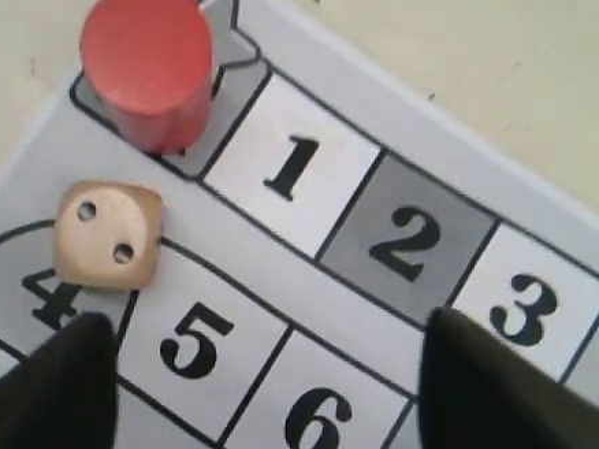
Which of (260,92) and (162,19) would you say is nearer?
(162,19)

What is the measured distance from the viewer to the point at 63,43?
0.220 meters

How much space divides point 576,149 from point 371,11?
8.6cm

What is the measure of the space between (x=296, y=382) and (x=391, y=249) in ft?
0.180

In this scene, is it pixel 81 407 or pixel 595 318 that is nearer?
pixel 81 407

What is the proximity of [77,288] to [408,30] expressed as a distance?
14.3 cm

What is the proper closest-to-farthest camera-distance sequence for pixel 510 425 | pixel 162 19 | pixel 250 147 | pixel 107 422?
pixel 510 425 < pixel 107 422 < pixel 162 19 < pixel 250 147

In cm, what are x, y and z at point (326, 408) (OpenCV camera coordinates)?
(0.9, 6.0, 22.5)

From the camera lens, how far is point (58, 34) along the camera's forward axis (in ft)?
0.721

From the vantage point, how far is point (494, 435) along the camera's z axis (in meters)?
0.092

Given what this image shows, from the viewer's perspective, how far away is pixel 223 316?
0.222m

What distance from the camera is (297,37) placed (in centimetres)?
23.2

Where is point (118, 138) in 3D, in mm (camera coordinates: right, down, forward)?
(-61, -29, 221)

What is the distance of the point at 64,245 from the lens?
7.46 inches

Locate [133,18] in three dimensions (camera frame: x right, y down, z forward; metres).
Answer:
(-0.043, -0.053, 0.169)

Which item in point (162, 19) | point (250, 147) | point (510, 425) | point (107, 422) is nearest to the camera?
point (510, 425)

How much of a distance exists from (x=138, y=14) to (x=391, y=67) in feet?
0.324

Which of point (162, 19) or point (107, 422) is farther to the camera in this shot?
point (162, 19)

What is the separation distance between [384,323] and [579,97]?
0.344 ft

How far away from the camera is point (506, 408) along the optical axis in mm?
88

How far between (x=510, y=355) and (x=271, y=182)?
136 millimetres

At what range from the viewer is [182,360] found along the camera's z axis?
0.220 meters

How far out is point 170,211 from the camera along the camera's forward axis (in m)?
0.222
